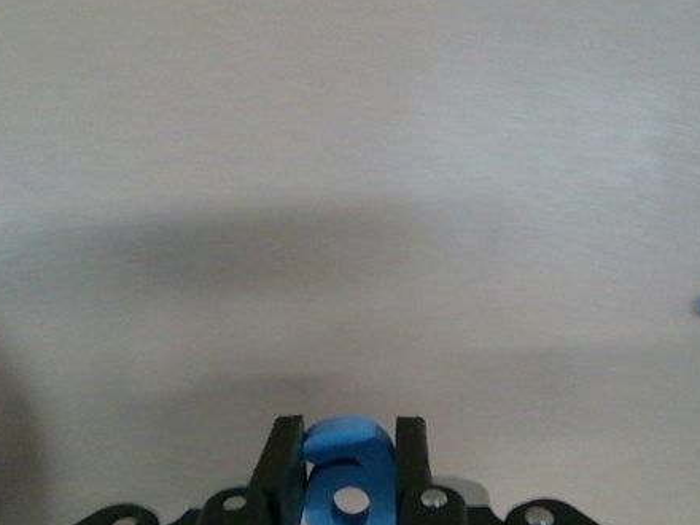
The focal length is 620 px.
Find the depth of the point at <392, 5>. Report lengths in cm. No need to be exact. The depth is 21cm.
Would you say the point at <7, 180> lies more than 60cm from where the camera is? nope
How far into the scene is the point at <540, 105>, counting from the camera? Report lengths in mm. Approximately 214mm.
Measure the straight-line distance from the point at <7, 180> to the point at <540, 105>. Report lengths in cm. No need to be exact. Approximately 20cm.
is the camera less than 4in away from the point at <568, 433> nope
